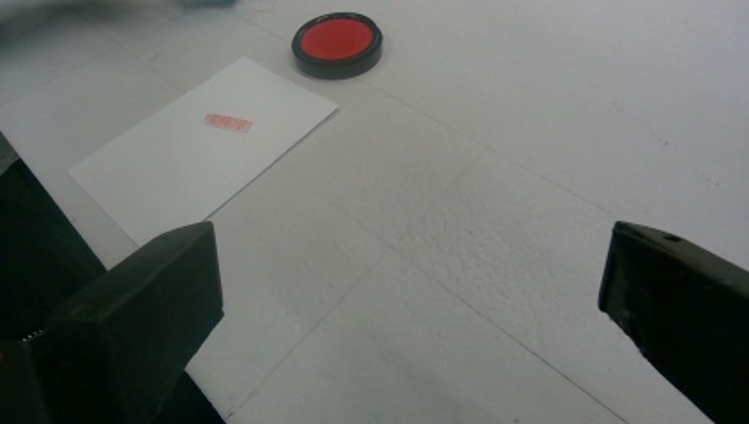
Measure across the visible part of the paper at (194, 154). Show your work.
Real size ≈ 14.7 cm
Edges: (107, 213), (297, 87)
Size in the image = sqrt((297 - 107)^2 + (213 - 87)^2) = 228 px
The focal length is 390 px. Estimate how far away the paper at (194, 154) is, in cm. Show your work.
Depth = focal length * real size / size in the image = 390 * 14.7 / 228 = 25.1 cm
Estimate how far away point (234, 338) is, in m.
0.180
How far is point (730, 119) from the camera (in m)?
0.240
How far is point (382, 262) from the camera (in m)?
0.197
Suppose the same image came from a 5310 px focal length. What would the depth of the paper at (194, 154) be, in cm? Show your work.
Depth = focal length * real size / size in the image = 5310 * 14.7 / 228 = 342.4 cm
